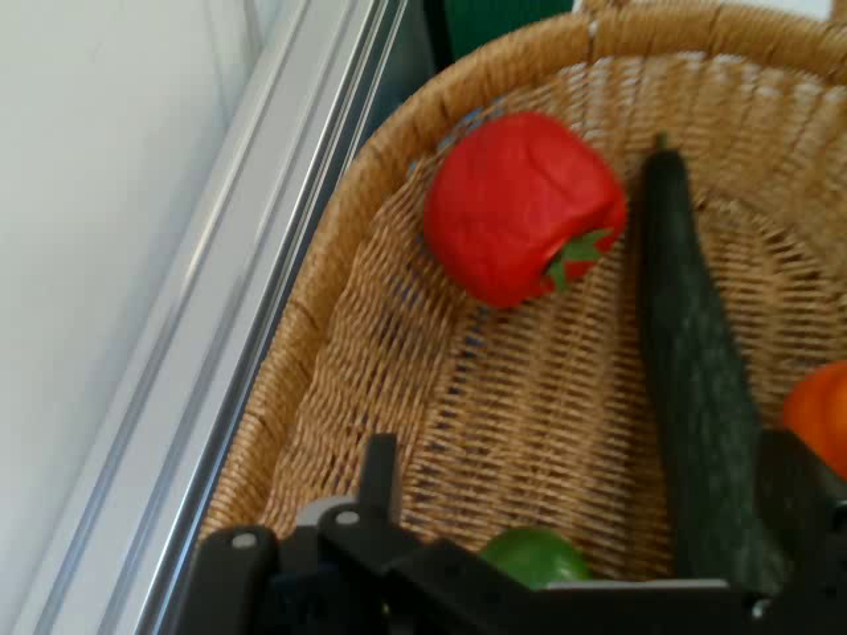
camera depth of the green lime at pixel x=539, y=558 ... 25.2 centimeters
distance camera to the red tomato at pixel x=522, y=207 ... 29.3 centimeters
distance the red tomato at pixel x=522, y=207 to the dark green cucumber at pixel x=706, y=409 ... 9.6 centimeters
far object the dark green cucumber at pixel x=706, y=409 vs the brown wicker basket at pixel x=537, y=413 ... the brown wicker basket
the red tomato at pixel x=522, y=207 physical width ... 7.2 centimeters
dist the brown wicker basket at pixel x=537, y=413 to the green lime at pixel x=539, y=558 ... 8.5 centimeters
